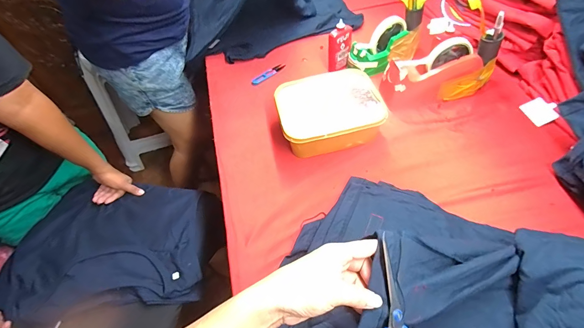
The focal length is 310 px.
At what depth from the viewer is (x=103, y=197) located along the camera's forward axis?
0.78 meters

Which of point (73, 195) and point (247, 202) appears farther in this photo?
point (73, 195)

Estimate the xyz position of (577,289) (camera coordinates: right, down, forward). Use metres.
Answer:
(0.308, 0.136, 0.329)

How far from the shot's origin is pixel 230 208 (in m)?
0.56

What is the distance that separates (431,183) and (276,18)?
0.67 meters

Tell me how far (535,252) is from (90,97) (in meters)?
1.95

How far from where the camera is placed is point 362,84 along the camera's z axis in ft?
2.05

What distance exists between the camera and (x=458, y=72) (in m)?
0.62

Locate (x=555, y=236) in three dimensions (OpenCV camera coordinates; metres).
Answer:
(0.323, 0.089, 0.375)

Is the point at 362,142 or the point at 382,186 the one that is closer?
the point at 382,186

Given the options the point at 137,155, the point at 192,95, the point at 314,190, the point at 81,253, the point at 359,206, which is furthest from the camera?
the point at 137,155

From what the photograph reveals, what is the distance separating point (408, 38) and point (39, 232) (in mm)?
989

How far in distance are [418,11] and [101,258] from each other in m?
0.90

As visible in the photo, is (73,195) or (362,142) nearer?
(362,142)

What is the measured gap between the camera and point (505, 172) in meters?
0.54

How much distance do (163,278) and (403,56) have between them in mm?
748

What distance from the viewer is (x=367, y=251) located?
31.8cm

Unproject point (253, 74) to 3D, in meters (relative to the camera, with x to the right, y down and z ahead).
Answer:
(-0.099, -0.232, 0.788)

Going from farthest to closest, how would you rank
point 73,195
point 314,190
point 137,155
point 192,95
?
point 137,155, point 192,95, point 73,195, point 314,190

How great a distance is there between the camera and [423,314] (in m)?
0.33

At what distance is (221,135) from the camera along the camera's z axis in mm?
651

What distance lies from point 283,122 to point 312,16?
19.44 inches

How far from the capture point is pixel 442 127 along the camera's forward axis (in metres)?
0.61
